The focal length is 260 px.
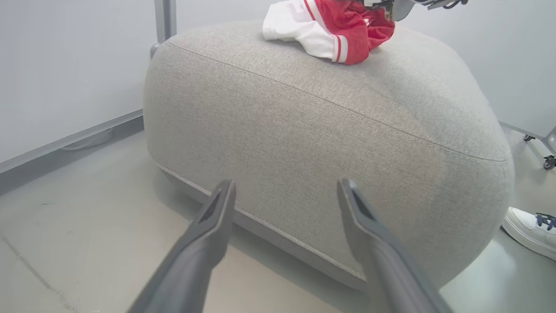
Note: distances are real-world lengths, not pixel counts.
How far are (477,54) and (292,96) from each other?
1206mm

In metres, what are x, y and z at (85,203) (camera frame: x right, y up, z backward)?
(-0.383, -0.094, -0.516)

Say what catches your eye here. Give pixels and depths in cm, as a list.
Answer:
- large grey fabric-upholstered seat (321, 142): 29.8 cm

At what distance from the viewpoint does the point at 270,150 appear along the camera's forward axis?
33.3 cm

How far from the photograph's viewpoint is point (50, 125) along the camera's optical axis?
0.53 metres

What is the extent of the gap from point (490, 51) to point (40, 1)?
4.849 ft

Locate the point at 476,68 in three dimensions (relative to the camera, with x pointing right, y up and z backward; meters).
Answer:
(0.896, 0.395, -1.075)

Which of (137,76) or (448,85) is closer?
(448,85)

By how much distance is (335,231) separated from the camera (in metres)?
0.34

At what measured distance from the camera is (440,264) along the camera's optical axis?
30.0 cm

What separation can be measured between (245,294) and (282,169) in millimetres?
239

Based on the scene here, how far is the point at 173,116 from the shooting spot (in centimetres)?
39.5

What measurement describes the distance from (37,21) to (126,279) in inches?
18.46

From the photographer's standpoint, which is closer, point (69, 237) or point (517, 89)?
point (69, 237)

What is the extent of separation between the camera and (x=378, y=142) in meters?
0.28

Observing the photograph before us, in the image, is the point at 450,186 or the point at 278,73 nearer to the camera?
the point at 450,186

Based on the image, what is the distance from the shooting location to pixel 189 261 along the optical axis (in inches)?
2.78

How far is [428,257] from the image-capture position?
296 mm
